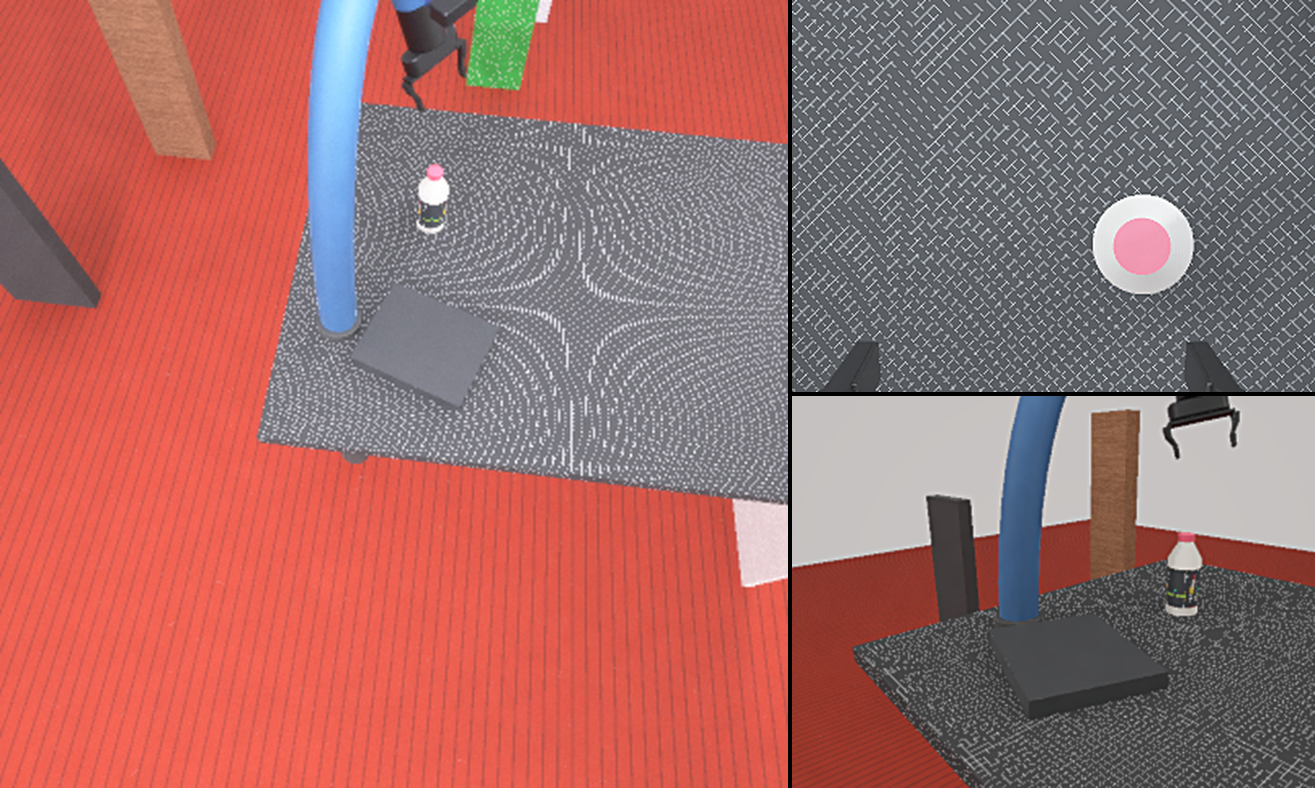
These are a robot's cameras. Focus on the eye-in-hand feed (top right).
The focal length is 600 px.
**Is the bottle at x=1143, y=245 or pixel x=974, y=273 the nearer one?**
The bottle at x=1143, y=245, it seems.

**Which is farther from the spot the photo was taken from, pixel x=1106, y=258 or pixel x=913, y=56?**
Pixel x=913, y=56 is further away.

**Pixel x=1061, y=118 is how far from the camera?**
The camera is 18.8 in from pixel x=1061, y=118.

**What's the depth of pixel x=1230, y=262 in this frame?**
Approximately 17.8 in.

